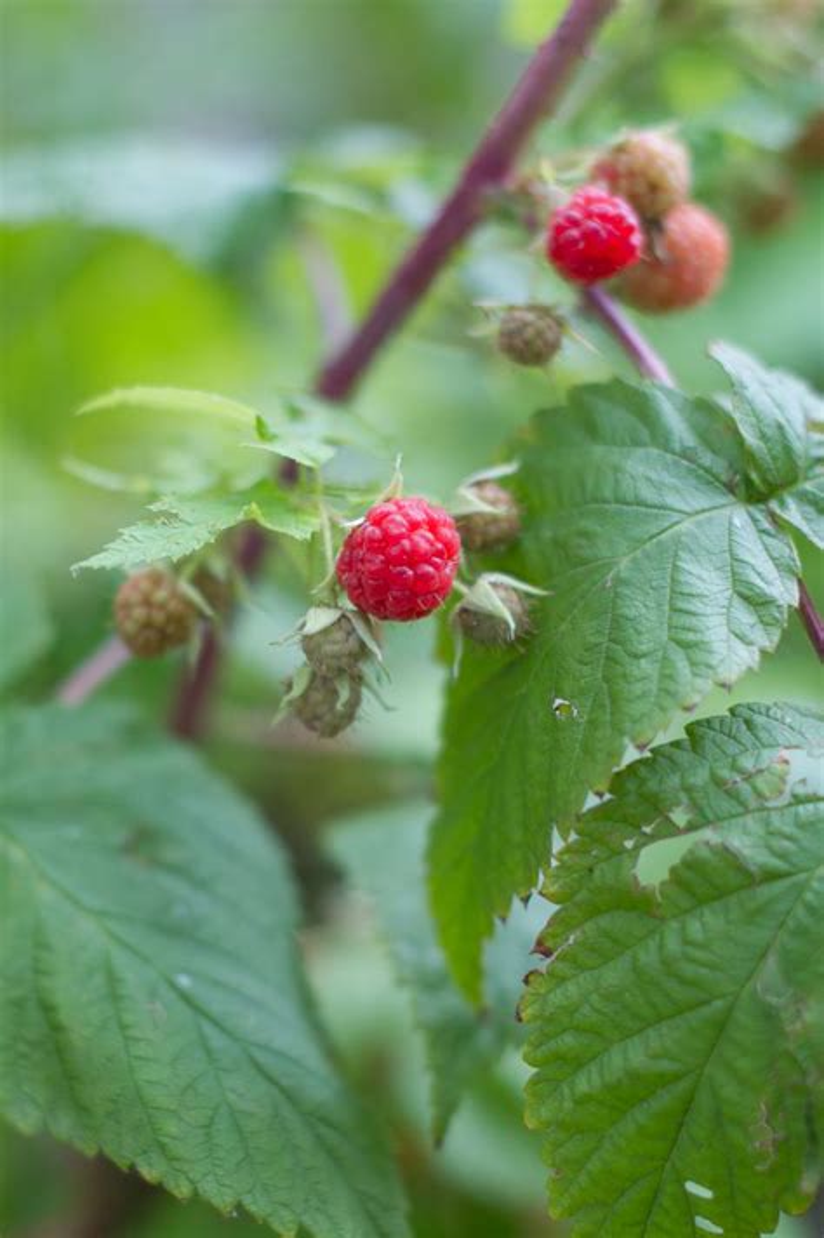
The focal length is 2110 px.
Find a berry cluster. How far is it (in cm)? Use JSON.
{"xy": [640, 228], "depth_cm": 31.2}
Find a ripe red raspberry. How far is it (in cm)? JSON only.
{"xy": [400, 560], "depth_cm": 26.6}
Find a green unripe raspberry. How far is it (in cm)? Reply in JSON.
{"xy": [647, 173], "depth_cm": 31.3}
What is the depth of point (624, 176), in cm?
31.4
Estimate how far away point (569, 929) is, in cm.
27.0
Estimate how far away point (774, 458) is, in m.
0.289
